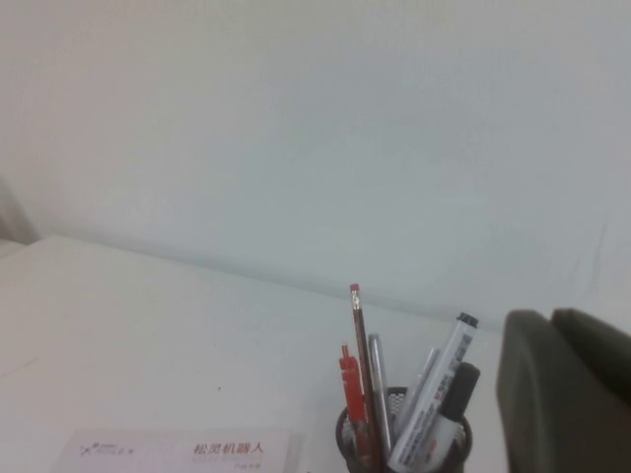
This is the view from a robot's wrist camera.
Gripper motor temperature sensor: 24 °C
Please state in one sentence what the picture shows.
The picture shows a dark cup of writing instruments beside a pale printed item on a white surface, with a plain wall behind.
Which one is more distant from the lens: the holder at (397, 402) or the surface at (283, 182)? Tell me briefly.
The surface at (283, 182).
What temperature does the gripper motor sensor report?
The gripper motor sensor reports a temperature of 24 °C.
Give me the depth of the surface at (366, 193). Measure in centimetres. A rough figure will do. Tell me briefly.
Depth: 64 cm.
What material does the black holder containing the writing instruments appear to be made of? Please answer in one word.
Metal
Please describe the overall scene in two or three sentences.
A dark holder filled with pens, markers and a pencil stands on a white surface in front of a pale wall. To its left lies a flat, pale item printed with red Chinese characters. A blurred dark shape, probably part of the gripper, intrudes at the lower right edge.
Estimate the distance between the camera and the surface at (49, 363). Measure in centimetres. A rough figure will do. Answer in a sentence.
I'd say 66 cm.
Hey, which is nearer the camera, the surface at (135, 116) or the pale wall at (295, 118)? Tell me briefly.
the pale wall at (295, 118)
